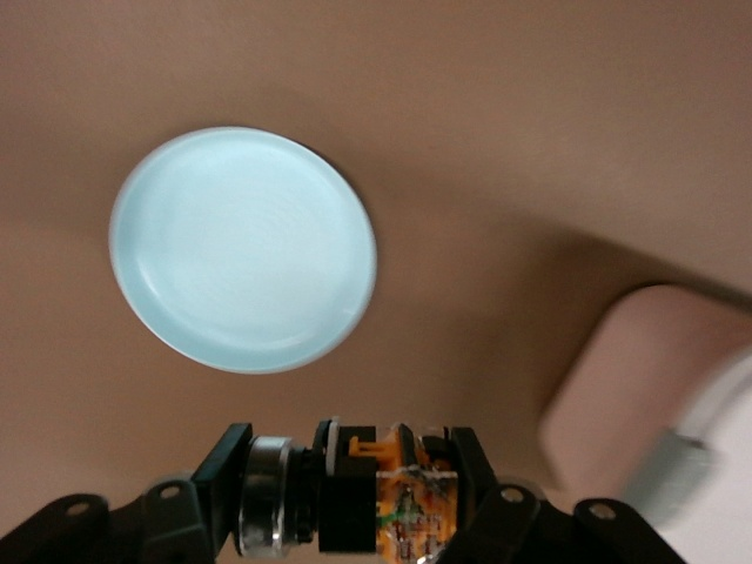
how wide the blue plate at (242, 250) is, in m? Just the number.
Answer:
0.187
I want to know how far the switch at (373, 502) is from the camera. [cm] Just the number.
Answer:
12.4
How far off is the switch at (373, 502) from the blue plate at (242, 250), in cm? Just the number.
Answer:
25.4
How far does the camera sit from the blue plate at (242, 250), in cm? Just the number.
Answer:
34.1
